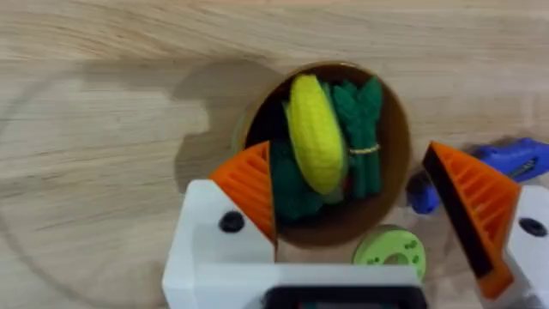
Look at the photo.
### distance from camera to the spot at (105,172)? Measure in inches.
10.6 inches

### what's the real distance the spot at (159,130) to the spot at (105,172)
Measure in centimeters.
5.8 centimeters

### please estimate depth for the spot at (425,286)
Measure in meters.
0.382 meters

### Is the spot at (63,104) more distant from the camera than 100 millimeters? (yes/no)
yes

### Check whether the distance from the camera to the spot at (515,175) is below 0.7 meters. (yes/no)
yes

